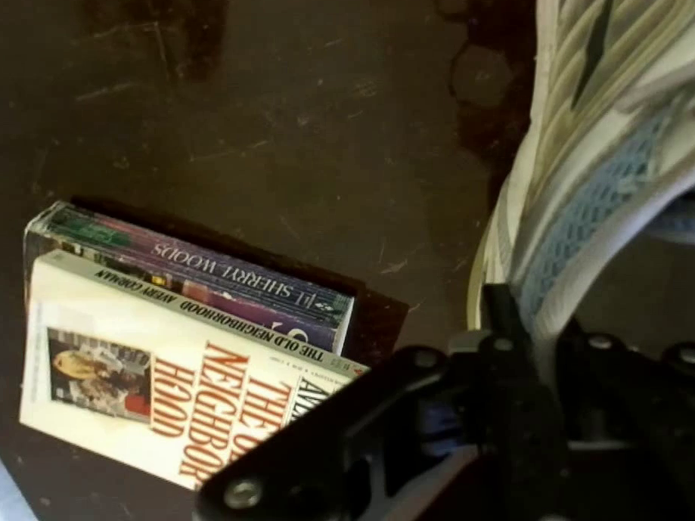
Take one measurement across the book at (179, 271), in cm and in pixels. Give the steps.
Actual size ≈ 17.0 cm
Edge pixels: (27, 229), (349, 319)
Size in pixels = √((349 - 27)² + (319 - 229)²) = 334 px
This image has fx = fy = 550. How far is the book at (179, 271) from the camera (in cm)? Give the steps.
Distance from the camera = focal length × actual size / size in pixels = 550 × 17.0 / 334 = 28.0 cm
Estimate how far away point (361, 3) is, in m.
0.244
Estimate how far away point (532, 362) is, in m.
0.122
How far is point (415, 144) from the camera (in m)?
0.264
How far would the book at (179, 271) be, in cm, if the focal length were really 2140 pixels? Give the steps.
Distance from the camera = focal length × actual size / size in pixels = 2140 × 17.0 / 334 = 108.9 cm
